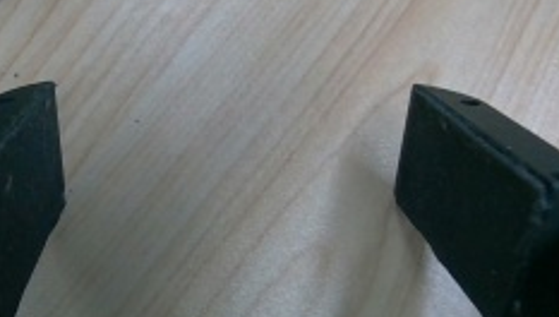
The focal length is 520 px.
<question>What's the distance from my viewpoint to pixel (10, 140)?</question>
<answer>Along the camera's viewing axis, pixel (10, 140) is 0.068 m out.</answer>
<question>Quick one: pixel (39, 126) or pixel (406, 190), which is farther out from the camera?</question>
<answer>Between pixel (406, 190) and pixel (39, 126), the greater distance from the camera belongs to pixel (406, 190).</answer>
<question>Please verify whether the lens is less than 0.15 m from pixel (87, 277).</question>
<answer>yep</answer>
<question>how far away is pixel (75, 243) from the camera in this shot</question>
<answer>The distance from the camera to pixel (75, 243) is 0.096 m.</answer>
<question>Verify: pixel (349, 78) has smaller depth from the camera than pixel (29, 104).</question>
<answer>nope</answer>
<question>I want to know how far pixel (29, 104) is from pixel (75, 243).</question>
<answer>Going straight from pixel (29, 104) to pixel (75, 243) covers 0.031 m.</answer>
